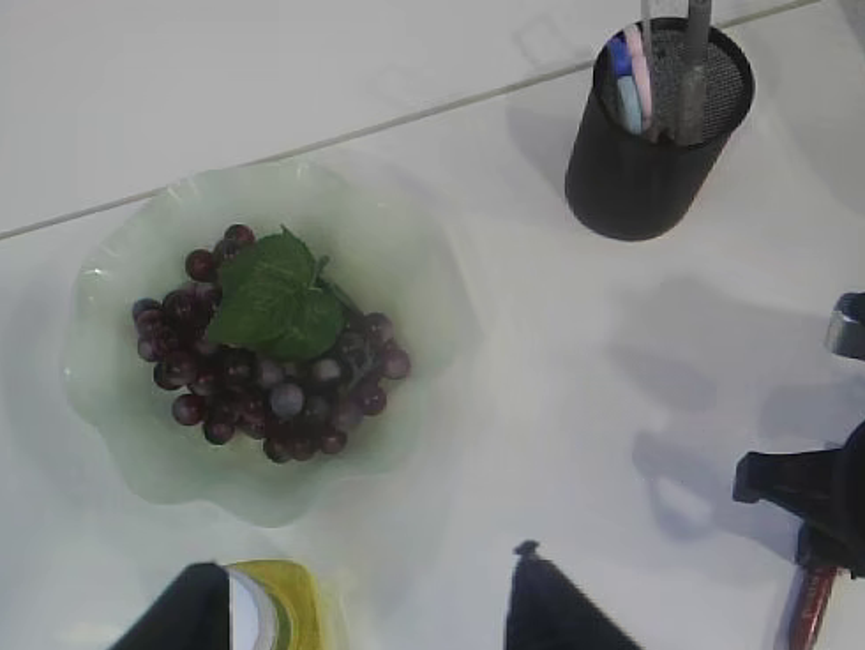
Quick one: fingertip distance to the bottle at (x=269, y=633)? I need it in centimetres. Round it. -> Around 19 cm, I'd say.
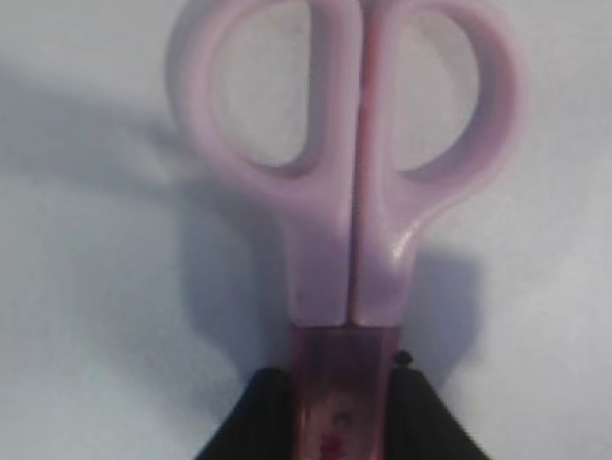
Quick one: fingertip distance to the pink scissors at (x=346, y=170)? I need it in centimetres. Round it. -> Around 4 cm, I'd say.
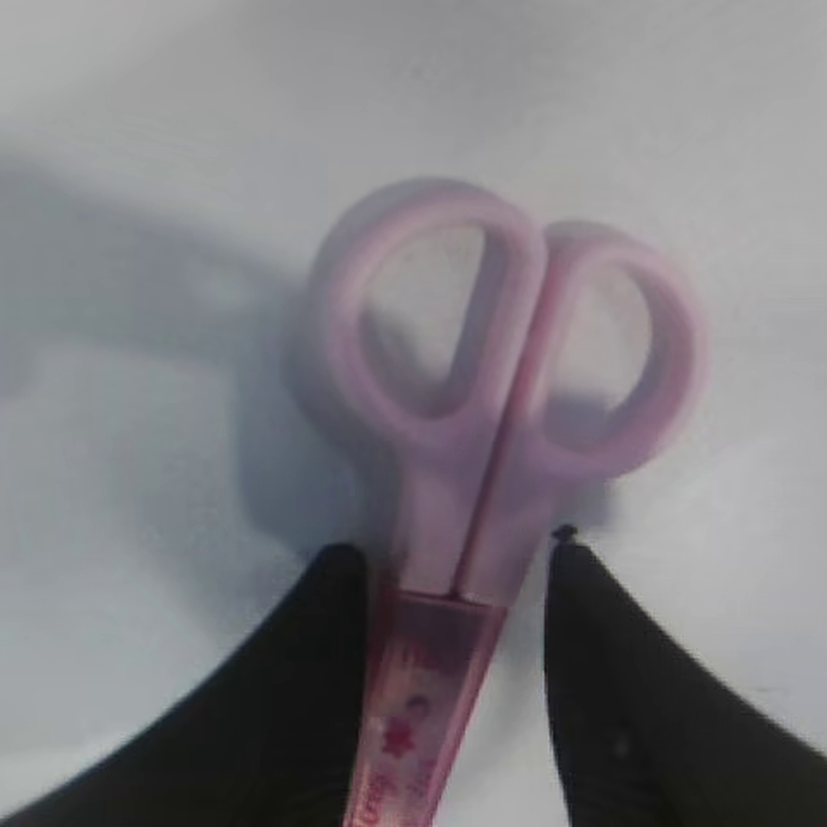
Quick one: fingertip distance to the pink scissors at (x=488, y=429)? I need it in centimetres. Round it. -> Around 3 cm, I'd say.
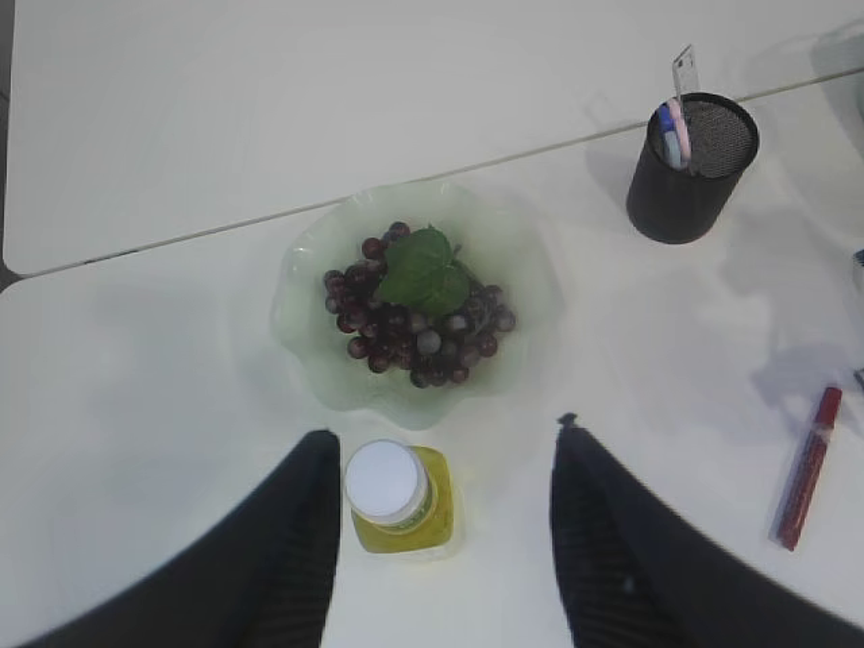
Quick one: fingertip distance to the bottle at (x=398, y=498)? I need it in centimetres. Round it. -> Around 22 cm, I'd say.
